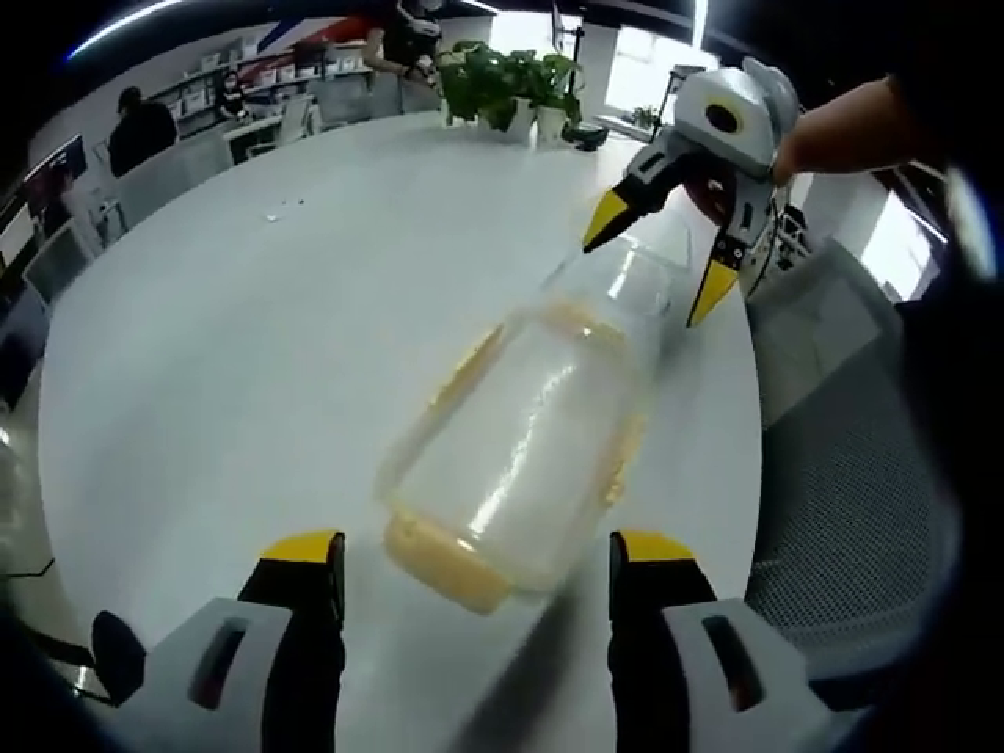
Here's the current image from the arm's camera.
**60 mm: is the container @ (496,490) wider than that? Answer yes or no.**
yes

